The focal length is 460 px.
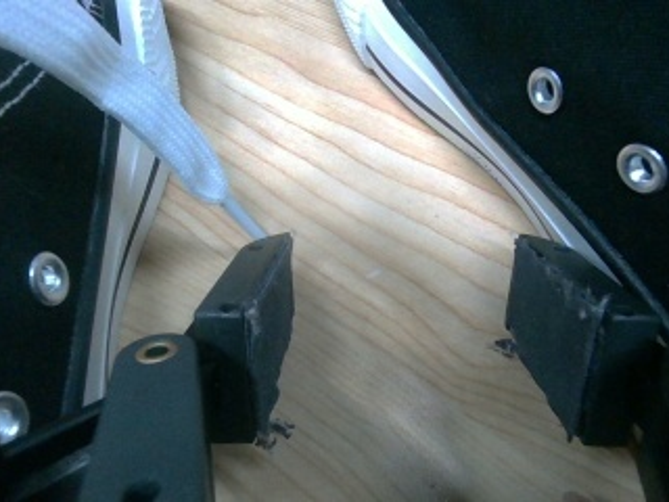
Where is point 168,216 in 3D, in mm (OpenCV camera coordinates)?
(-45, -9, 127)

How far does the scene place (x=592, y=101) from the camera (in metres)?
0.068

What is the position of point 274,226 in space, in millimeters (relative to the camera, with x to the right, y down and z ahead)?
(-16, -6, 124)

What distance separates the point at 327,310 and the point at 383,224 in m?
0.029

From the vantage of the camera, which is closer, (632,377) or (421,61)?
(632,377)

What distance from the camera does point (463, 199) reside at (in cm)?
12.5

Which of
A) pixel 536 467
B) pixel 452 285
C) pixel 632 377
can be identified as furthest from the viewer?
pixel 452 285

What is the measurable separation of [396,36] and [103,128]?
0.072 metres

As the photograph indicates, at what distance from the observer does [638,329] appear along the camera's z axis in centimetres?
6.1

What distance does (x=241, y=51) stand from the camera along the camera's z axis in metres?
0.162

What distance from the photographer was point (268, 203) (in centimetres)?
12.8

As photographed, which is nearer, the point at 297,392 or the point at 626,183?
the point at 626,183

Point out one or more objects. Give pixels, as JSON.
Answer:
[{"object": "white lace", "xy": [111, 86]}]

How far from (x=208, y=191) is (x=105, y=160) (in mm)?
22

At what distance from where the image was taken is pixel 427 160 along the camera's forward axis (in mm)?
133

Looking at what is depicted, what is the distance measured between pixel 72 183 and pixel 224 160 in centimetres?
5.6

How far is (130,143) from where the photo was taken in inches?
4.09

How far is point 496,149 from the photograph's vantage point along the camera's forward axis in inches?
4.01
